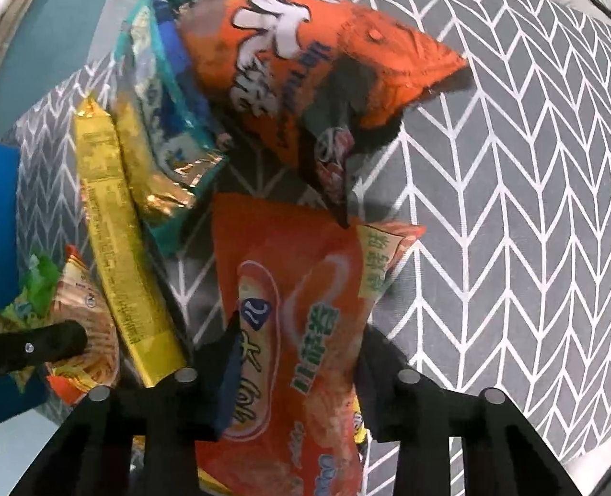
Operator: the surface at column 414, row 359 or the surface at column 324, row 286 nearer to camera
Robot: the surface at column 324, row 286
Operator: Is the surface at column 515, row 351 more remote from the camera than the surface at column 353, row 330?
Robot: yes
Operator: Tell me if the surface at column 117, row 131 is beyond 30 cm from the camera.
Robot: no
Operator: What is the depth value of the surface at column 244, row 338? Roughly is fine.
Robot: around 10 cm
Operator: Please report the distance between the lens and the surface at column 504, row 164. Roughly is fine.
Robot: around 12 cm
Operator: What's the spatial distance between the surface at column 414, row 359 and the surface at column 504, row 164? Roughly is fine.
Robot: around 11 cm
